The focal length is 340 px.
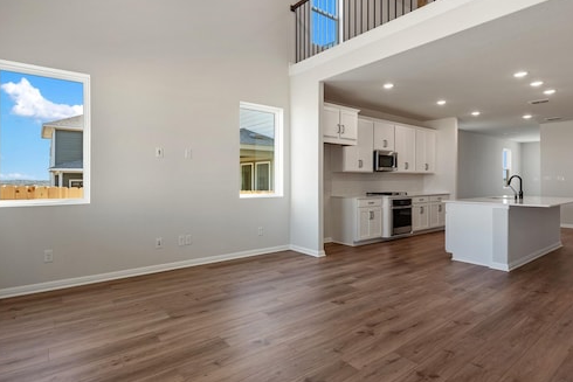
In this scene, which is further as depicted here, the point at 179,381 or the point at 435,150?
the point at 435,150

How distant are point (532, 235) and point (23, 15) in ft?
22.4

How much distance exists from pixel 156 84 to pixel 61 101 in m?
1.04

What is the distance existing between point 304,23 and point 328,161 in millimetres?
2389

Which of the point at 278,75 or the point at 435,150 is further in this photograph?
the point at 435,150

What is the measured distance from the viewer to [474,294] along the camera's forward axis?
3552mm

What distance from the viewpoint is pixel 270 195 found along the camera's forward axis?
516cm

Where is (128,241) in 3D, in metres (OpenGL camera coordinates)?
(-1.85, -0.58, -3.81)

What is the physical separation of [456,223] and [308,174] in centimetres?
217

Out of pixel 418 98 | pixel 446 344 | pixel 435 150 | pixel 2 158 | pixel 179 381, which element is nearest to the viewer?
pixel 179 381

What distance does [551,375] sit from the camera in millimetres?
2169

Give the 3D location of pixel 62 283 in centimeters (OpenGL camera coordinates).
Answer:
(-236, -97, -340)

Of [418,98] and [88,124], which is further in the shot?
[418,98]

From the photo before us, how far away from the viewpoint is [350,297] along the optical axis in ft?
11.1

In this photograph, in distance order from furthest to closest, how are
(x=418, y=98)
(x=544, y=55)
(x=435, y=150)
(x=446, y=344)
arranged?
1. (x=435, y=150)
2. (x=418, y=98)
3. (x=544, y=55)
4. (x=446, y=344)

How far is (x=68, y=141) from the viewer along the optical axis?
3.47m

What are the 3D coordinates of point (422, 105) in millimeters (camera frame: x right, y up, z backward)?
(2586, 1652, -6660)

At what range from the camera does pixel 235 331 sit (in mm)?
2594

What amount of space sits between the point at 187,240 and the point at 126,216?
0.84 m

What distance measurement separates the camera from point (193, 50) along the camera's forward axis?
166 inches

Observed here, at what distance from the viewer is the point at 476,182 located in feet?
35.3

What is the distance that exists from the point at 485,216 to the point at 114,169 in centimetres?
466

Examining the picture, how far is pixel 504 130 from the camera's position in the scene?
398 inches
